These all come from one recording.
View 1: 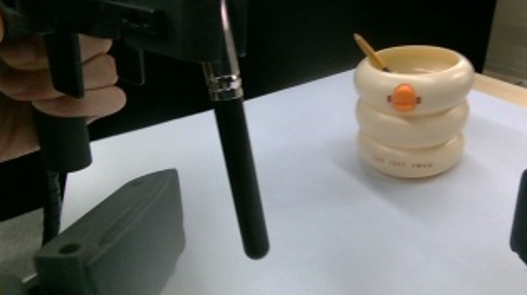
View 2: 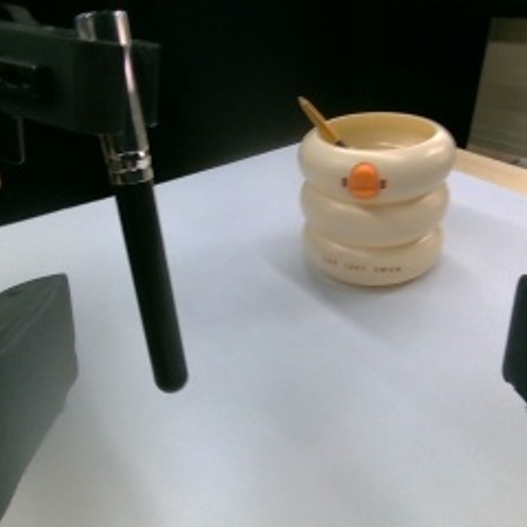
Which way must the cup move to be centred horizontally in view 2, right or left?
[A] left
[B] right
A
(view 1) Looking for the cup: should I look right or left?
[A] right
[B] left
A
